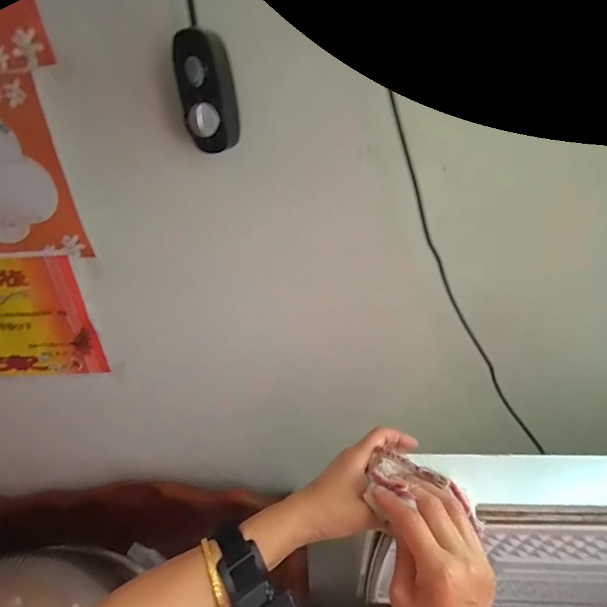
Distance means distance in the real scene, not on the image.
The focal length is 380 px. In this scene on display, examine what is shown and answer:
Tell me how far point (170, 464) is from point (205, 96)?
62.4 centimetres

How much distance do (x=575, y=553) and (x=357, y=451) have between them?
30.0cm

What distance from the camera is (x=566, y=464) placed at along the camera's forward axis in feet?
1.251

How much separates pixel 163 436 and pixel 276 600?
16.82 inches

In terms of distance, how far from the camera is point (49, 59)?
1.305 feet

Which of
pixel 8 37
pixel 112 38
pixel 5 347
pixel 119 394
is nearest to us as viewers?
pixel 8 37

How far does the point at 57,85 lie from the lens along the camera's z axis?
1.366 ft

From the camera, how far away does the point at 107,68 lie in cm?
49.8

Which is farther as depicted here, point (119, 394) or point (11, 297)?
point (119, 394)

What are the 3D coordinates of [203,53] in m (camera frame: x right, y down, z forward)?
(-0.091, -0.228, 0.349)

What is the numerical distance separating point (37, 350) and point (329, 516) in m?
0.472

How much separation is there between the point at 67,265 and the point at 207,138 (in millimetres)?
270

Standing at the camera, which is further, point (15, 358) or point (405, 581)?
point (15, 358)

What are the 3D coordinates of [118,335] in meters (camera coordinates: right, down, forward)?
(-0.269, 0.047, 0.557)

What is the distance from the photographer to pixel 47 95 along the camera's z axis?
16.11 inches

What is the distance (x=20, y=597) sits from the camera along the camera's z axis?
0.507 meters

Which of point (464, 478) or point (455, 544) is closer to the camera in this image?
point (455, 544)

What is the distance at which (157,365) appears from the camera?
61.3cm

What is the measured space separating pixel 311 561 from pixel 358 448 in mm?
616

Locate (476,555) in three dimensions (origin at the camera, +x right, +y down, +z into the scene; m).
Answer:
(0.138, 0.201, 0.305)

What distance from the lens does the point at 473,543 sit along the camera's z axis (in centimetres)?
31.3

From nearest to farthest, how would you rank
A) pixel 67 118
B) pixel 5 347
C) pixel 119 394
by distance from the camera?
pixel 67 118 < pixel 5 347 < pixel 119 394

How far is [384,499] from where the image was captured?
1.129 ft
